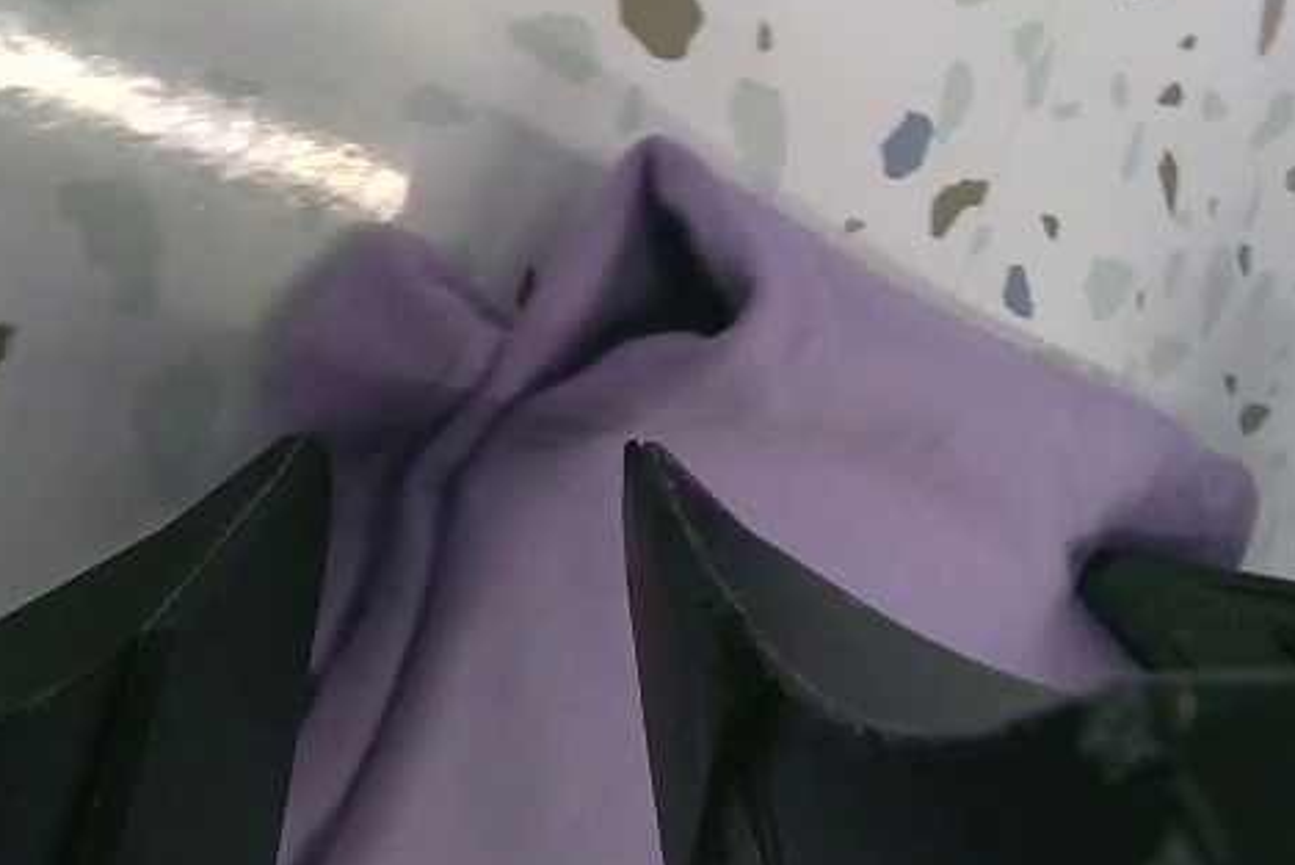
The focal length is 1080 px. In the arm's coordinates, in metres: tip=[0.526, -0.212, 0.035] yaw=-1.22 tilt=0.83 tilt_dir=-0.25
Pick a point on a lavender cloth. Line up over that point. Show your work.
Lavender cloth: pixel (940, 468)
Where the gripper would land: (416, 429)
Gap right in the picture ≈ 0.113 m
Gap up in the picture ≈ -0.025 m
Picture right, in the arm's axes = (cos(yaw), sin(yaw)) = (cos(-1.22), sin(-1.22)) = (0.344, -0.939)
Picture up, in the arm's axes = (-sin(yaw), cos(yaw)) = (0.939, 0.344)
Move = gap right × picture right + gap up × picture up = 0.113 × (0.344, -0.939) + (-0.025) × (0.939, 0.344) = (0.015, -0.115) m
Goal = tip + move = (0.526, -0.212) + (0.015, -0.115) = (0.541, -0.327) m
Distance to move = √(0.015² + (-0.115)²) = 0.116 m
Lined up to begin with (within 0.02 m)? 0.116 ≥ 0.02, so no
